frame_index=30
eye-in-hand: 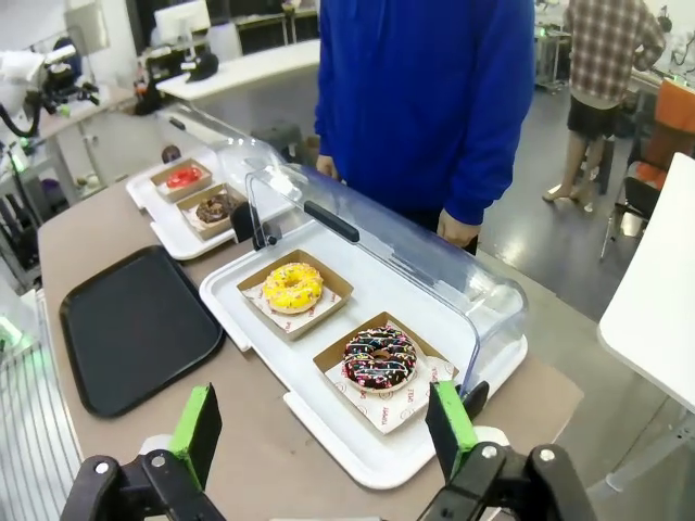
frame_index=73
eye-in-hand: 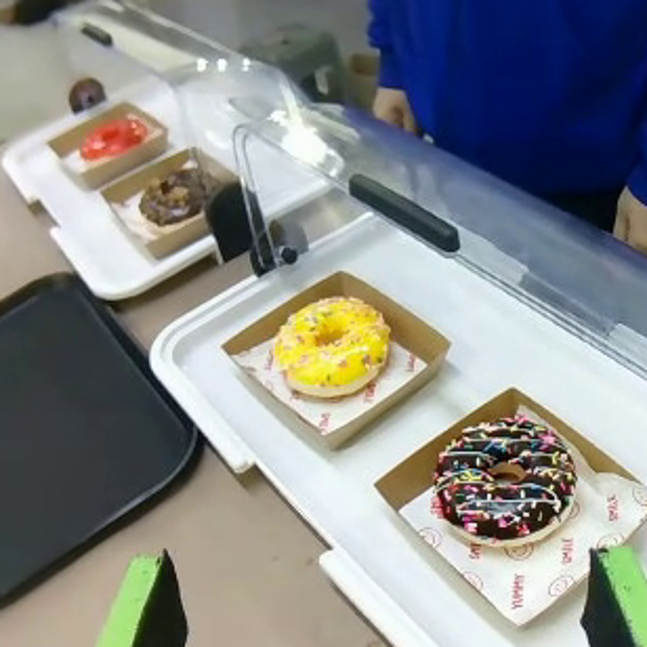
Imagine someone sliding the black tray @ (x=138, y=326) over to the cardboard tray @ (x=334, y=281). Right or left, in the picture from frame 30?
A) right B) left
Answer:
A)
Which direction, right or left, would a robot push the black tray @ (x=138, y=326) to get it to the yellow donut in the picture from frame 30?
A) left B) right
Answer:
B)
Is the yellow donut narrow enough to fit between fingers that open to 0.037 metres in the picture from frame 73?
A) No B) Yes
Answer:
A)
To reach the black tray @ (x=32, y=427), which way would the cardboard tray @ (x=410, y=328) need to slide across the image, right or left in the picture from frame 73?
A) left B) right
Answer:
A)
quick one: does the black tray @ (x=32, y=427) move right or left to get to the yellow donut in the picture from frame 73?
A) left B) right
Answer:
B)
